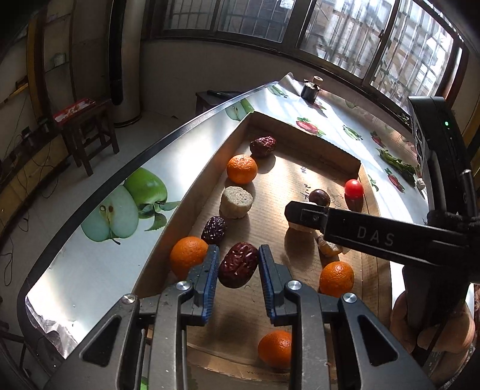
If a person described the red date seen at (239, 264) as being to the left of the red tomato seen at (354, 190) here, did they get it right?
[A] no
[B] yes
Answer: B
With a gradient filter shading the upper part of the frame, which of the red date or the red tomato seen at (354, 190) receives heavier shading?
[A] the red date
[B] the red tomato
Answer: B
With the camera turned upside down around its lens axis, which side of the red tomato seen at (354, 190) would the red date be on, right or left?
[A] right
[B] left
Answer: A
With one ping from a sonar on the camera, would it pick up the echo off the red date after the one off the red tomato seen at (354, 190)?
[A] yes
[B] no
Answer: B
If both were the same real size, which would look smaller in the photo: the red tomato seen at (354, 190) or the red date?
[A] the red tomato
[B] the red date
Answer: A
